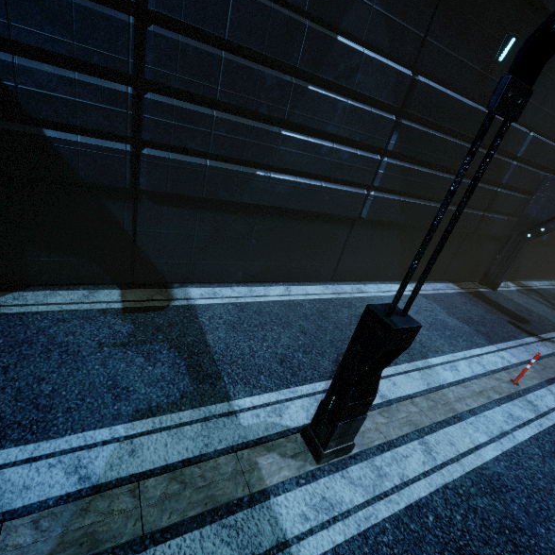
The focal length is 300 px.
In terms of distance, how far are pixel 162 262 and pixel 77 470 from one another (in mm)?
4481

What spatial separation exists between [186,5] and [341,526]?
7.86 meters

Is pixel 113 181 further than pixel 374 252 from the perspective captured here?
No

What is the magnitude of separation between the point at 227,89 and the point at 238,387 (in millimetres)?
5482

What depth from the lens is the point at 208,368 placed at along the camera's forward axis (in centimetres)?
540

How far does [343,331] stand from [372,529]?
4264 mm

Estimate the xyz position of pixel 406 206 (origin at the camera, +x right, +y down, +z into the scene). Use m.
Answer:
(3.98, -2.21, 9.50)

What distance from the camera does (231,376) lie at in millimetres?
5391

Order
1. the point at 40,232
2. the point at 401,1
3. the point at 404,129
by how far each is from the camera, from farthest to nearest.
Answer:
the point at 404,129, the point at 401,1, the point at 40,232

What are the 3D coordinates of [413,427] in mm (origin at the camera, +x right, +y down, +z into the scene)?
(2430, 2674, 5426)

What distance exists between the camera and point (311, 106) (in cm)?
659

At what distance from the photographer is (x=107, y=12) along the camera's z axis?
4.51 m

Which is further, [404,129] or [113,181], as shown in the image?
[404,129]

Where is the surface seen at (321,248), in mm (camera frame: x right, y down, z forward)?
(1307, -860, 9111)

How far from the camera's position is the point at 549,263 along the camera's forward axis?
684 inches

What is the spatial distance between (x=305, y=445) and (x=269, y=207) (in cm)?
519

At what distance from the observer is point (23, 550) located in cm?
278

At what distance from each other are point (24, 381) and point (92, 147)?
3.92m

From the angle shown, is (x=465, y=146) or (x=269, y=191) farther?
(x=465, y=146)

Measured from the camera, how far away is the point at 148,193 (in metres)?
6.07

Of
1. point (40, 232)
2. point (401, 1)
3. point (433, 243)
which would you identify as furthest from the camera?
point (433, 243)

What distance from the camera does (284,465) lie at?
4.18m

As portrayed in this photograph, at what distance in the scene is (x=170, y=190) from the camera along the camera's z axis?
242 inches
